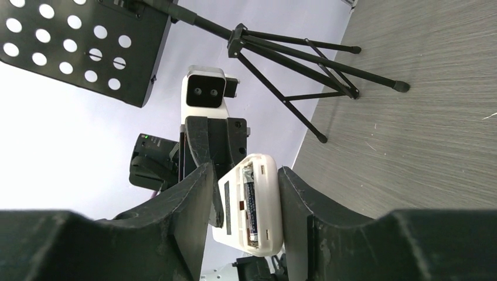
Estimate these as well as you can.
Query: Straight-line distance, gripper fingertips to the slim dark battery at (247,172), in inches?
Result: 0.4 in
